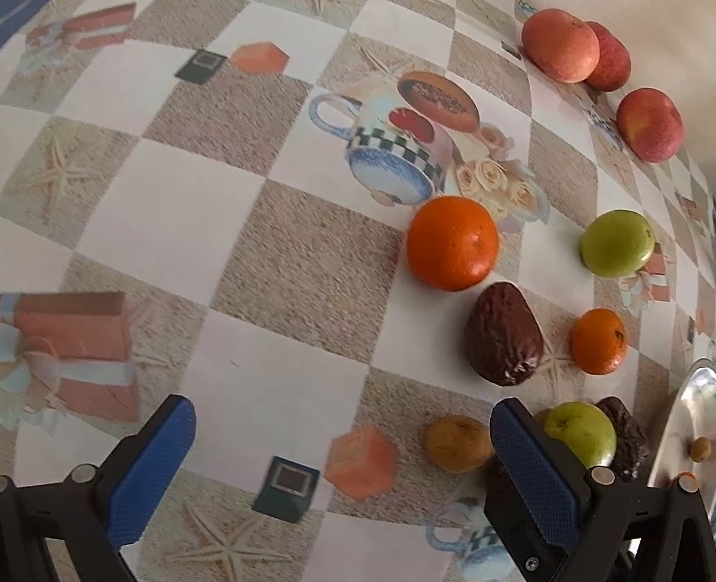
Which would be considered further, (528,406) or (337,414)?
(528,406)

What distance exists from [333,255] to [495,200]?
3.83 inches

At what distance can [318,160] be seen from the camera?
154 mm

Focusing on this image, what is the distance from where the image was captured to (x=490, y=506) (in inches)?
4.76

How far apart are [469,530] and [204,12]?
321 millimetres

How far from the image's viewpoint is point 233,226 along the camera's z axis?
5.37 inches

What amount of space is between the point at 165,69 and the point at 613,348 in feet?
0.91

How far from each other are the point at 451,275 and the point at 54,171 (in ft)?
0.61

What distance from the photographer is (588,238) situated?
17.9 cm

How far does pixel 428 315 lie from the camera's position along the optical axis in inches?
5.98

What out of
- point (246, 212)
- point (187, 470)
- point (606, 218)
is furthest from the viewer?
point (606, 218)

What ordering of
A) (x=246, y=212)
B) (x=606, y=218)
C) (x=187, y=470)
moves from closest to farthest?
1. (x=187, y=470)
2. (x=246, y=212)
3. (x=606, y=218)

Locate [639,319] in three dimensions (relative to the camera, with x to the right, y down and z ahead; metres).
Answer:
(0.210, 0.020, 0.203)

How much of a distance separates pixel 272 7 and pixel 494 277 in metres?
0.21

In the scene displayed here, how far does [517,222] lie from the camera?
0.18 meters

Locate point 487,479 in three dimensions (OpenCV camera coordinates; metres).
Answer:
(0.060, 0.085, 0.138)

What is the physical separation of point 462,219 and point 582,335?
0.325ft

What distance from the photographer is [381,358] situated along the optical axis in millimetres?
141

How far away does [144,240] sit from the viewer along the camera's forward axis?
124 millimetres

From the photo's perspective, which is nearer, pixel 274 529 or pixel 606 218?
pixel 274 529

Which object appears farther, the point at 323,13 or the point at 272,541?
the point at 323,13

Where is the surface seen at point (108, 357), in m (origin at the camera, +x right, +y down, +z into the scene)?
(-0.095, 0.025, 0.110)

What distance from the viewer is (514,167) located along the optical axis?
0.621ft
